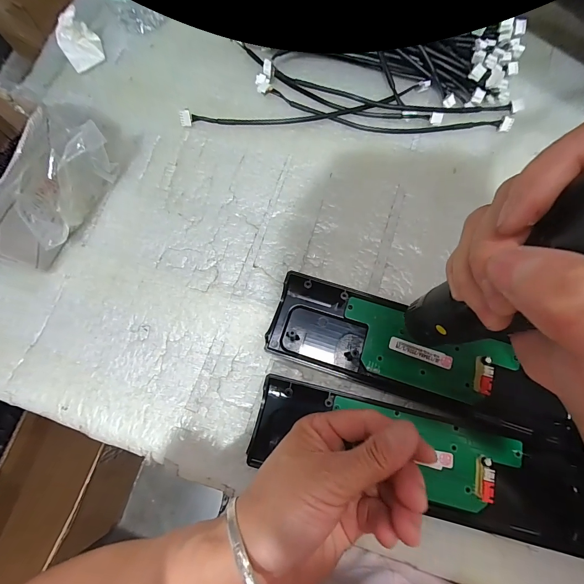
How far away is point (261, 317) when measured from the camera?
0.274 metres

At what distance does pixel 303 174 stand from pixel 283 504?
26.7 cm

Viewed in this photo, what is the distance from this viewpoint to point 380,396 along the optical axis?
25.6 centimetres

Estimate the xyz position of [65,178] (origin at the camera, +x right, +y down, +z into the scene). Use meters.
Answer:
(-0.187, -0.093, 0.267)

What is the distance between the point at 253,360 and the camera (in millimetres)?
267

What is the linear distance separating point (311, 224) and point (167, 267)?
136 millimetres

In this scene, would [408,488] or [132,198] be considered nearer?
[408,488]

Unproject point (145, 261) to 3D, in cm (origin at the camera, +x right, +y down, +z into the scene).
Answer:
(-13.2, -2.8, 29.0)

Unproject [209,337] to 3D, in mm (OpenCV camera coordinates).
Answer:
(-70, 39, 272)

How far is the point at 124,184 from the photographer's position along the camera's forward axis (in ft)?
1.032

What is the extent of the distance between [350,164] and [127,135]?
0.226 metres

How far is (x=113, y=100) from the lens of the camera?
0.342 metres

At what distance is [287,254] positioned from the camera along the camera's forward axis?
28.7cm

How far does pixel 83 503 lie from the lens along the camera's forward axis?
2.355 ft

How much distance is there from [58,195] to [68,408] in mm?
178

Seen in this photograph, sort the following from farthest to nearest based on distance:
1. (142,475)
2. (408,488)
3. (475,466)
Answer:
1. (142,475)
2. (475,466)
3. (408,488)

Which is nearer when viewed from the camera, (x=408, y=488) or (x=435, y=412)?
(x=408, y=488)

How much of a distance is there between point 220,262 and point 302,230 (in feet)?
0.261

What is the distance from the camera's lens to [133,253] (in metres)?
0.292

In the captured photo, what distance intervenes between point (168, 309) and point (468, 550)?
11.65 inches

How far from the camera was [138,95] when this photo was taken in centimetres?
34.2

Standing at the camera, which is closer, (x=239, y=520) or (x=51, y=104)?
(x=239, y=520)

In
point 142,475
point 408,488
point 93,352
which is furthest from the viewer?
point 142,475
